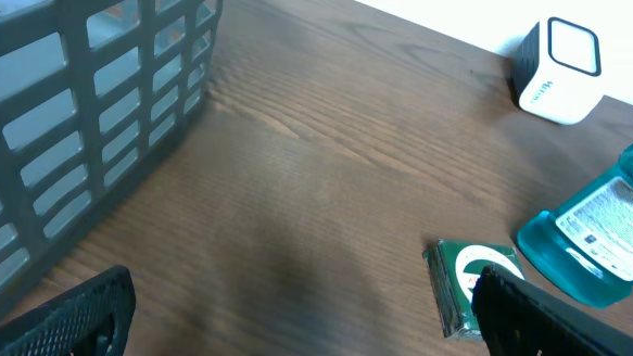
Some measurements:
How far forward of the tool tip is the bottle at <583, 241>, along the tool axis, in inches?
5.1 in from the fingertips.
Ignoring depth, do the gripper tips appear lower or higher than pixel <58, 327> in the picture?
In the picture, the gripper tips appear higher than pixel <58, 327>.
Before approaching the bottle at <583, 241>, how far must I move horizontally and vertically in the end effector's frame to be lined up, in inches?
You'd move 8.0 in right and 3.5 in down.
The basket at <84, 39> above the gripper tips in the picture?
Yes.
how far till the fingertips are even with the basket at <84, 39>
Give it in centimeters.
5.4 cm ahead.
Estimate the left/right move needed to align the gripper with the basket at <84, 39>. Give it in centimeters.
7.3 cm left.
